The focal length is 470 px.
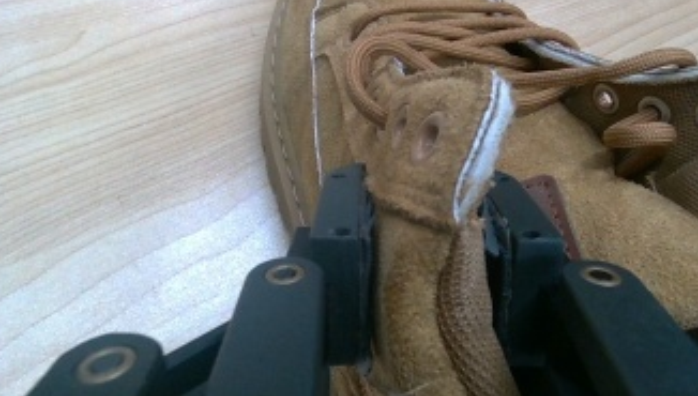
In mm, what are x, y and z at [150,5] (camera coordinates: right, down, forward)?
(-98, -96, 243)

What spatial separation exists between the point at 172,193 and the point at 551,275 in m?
0.17

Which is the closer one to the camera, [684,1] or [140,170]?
[140,170]

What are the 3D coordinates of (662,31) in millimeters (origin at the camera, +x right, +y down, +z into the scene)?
(216, -115, 304)

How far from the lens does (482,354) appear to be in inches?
2.77

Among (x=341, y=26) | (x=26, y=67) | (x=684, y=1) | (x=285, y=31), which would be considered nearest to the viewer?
(x=341, y=26)

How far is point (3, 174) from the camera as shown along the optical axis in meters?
0.20

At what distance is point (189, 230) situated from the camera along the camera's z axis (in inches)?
8.03

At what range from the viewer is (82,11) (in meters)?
0.23

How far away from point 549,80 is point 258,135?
0.449 ft

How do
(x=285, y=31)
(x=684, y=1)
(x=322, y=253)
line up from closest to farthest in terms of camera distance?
1. (x=322, y=253)
2. (x=285, y=31)
3. (x=684, y=1)

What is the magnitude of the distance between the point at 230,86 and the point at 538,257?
0.19 meters

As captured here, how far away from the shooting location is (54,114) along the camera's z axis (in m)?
0.21

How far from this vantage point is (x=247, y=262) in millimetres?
203

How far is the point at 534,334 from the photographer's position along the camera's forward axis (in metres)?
0.08

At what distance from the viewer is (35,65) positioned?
0.725 ft

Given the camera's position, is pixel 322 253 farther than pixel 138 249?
No

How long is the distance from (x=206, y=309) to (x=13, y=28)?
158mm

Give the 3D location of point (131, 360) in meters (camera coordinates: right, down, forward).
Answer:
(-0.027, 0.021, 0.060)

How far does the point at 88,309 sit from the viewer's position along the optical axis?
0.612 feet

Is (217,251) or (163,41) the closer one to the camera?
(217,251)

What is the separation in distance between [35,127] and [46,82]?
0.90 inches
